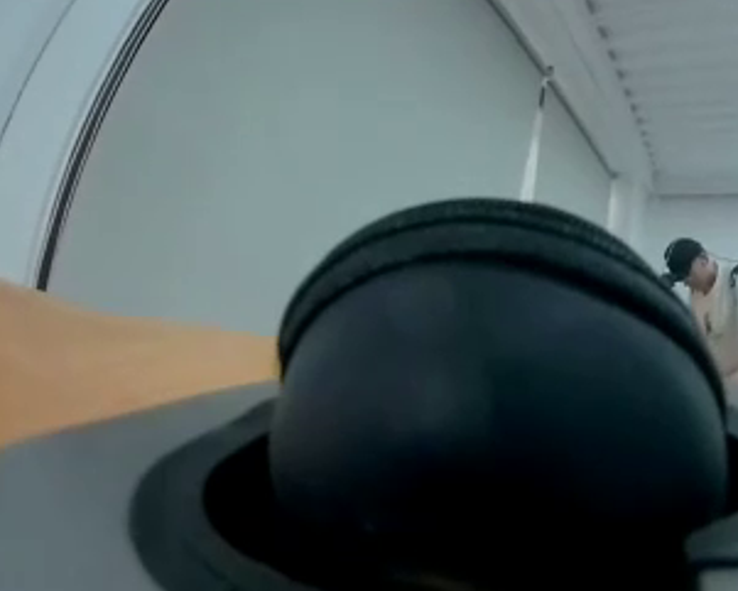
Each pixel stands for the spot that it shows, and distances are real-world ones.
Question: How far apart, point to point, are pixel (x=685, y=89) and pixel (x=344, y=15)?
Answer: 2543mm.

Question: How far apart, point to point, are pixel (x=403, y=462) and pixel (x=187, y=317)?
Answer: 828mm.

Question: How far apart, point to point, are pixel (x=366, y=163) and pixel (x=655, y=121)?
Answer: 2803mm.

Question: How far does the camera sit from pixel (x=366, y=163)?
Answer: 1066mm.

